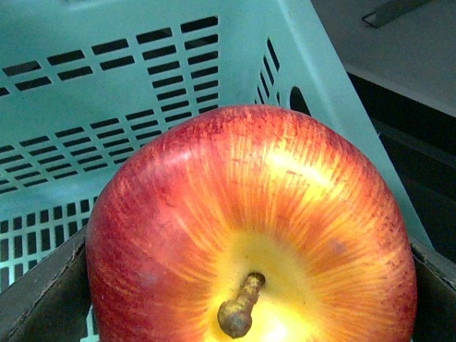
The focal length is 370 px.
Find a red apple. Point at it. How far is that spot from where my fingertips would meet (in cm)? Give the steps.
Where the fingertips would meet: at (239, 238), depth ≈ 10.0 cm
Red apple: at (252, 245), depth ≈ 7.1 cm
Ahead = object depth - fingertip depth = 7.1 - 10.0 = -2.9 cm
Right of the fingertips ≈ 0.0 cm
Down from the fingertips ≈ -0.5 cm
Straight-line distance = sqrt(ahead^2 + right^2 + down^2) = sqrt((-2.9)^2 + 0.0^2 + (-0.5)^2) = 2.9 cm
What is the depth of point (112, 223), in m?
0.073
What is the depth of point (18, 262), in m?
0.324
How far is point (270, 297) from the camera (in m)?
0.073
